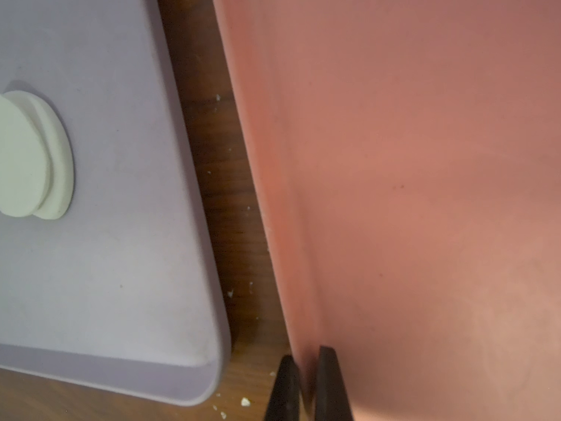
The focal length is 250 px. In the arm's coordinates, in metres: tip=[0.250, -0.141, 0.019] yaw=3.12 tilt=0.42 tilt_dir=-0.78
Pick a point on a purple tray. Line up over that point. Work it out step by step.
Purple tray: pixel (110, 284)
Going straight down, the gripper lands at: (296, 337)
Error right in the image ≈ -0.108 m
Error up in the image ≈ 0.003 m
Image right, in the arm's axes = (cos(yaw), sin(yaw)) = (cos(3.12), sin(3.12)) = (-1.000, 0.022)
Image up, in the arm's axes = (-sin(yaw), cos(yaw)) = (-0.022, -1.000)
Move = error right · image right + error up · image up = -0.108 · (-1.000, 0.022) + 0.003 · (-0.022, -1.000) = (0.108, -0.005) m
New position = tip + move = (0.250, -0.141) + (0.108, -0.005) = (0.358, -0.146) m
Length of the move = √(0.108² + (-0.005)²) = 0.108 m
Lined up already (within 0.02 m)? 0.108 ≥ 0.02, so no
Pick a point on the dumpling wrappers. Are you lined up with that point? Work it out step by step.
Dumpling wrappers: pixel (25, 156)
Going straight down, the gripper lands at: (296, 337)
Error right in the image ≈ -0.145 m
Error up in the image ≈ 0.067 m
Image right, in the arm's axes = (cos(yaw), sin(yaw)) = (cos(3.12), sin(3.12)) = (-1.000, 0.022)
Image up, in the arm's axes = (-sin(yaw), cos(yaw)) = (-0.022, -1.000)
Move = error right · image right + error up · image up = -0.145 · (-1.000, 0.022) + 0.067 · (-0.022, -1.000) = (0.144, -0.070) m
New position = tip + move = (0.250, -0.141) + (0.144, -0.070) = (0.394, -0.211) m
Length of the move = √(0.144² + (-0.070)²) = 0.160 m
Lined up (within 0.02 m)? 0.160 ≥ 0.02, so no
